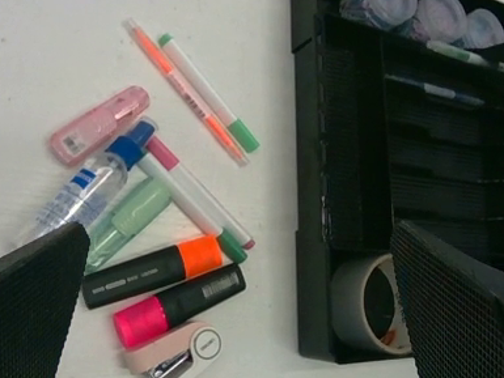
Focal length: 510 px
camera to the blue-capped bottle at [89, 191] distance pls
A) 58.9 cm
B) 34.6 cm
B) 34.6 cm
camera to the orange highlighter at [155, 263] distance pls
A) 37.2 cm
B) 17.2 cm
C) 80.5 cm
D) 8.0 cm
A) 37.2 cm
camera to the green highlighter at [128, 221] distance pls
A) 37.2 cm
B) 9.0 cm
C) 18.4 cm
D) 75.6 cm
A) 37.2 cm
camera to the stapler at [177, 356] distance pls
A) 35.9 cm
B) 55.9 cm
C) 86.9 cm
A) 35.9 cm
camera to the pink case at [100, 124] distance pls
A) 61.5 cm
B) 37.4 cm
B) 37.4 cm
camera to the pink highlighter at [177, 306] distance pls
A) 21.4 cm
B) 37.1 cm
B) 37.1 cm
